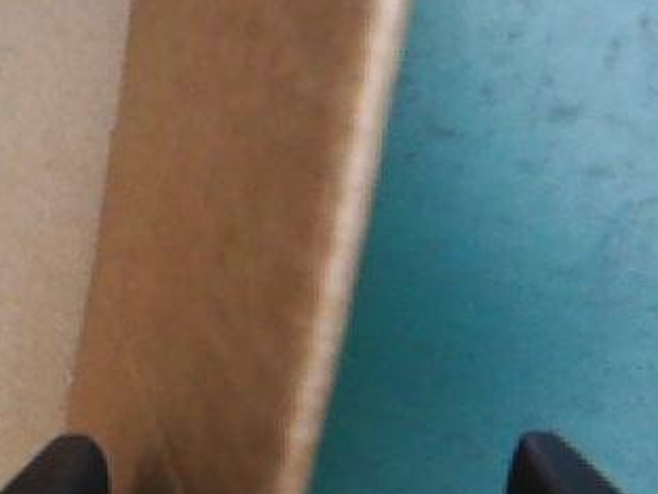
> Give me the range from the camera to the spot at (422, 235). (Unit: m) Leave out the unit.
0.184
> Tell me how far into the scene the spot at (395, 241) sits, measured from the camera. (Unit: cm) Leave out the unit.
18.5
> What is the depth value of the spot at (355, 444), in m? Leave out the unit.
0.189
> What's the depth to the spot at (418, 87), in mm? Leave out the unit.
182
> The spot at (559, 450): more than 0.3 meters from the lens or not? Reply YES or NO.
NO
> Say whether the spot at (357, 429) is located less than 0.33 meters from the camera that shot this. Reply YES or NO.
YES
